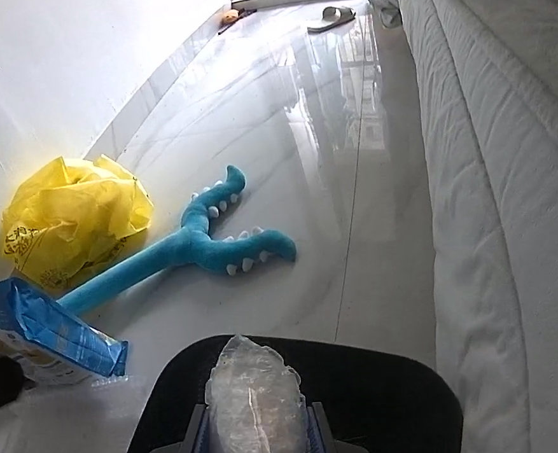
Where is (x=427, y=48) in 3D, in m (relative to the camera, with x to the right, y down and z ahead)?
(0.187, -0.236, 0.438)

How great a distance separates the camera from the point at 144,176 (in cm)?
98.8

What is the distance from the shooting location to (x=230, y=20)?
176.5cm

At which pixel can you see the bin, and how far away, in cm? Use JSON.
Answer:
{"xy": [418, 392], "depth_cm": 22.1}

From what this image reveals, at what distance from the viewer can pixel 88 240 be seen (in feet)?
2.394

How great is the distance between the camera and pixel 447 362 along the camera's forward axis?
0.743 feet

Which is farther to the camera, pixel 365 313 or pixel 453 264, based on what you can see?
pixel 365 313

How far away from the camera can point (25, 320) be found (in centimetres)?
42.2

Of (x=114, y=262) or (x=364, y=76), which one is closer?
(x=114, y=262)

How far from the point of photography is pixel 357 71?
1101 mm

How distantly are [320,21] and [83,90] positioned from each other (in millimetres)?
968

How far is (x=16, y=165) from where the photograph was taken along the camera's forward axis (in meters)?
0.766

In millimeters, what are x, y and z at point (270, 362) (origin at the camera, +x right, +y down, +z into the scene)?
(-2, 42, 117)

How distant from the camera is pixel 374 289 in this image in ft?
1.964

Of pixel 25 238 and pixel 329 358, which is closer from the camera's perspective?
pixel 329 358

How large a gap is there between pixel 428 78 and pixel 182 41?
1327 mm

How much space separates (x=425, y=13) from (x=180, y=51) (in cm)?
119.9

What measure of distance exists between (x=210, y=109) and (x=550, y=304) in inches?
44.75
